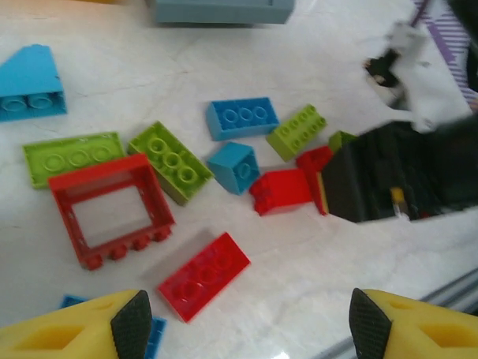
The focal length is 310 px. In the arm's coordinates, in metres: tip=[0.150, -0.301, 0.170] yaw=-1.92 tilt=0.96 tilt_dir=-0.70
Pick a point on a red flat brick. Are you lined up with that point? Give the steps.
Red flat brick: pixel (204, 275)
Spot straight below the gripper: (162, 319)
Offset right in the picture ≈ 0.026 m
Offset up in the picture ≈ 0.030 m
Picture right, in the arm's axes = (cos(yaw), sin(yaw)) = (cos(-1.92), sin(-1.92)) = (-0.342, -0.940)
Picture up, in the arm's axes = (-sin(yaw), cos(yaw)) = (0.940, -0.342)
Move = offset right × picture right + offset up × picture up = 0.026 × (-0.342, -0.940) + 0.030 × (0.940, -0.342) = (0.019, -0.035) m
New position = tip + move = (0.150, -0.301) + (0.019, -0.035) = (0.169, -0.336) m
Distance to move = √(0.019² + (-0.035)²) = 0.040 m
Lined up (within 0.02 m)? 0.040 ≥ 0.02, so no
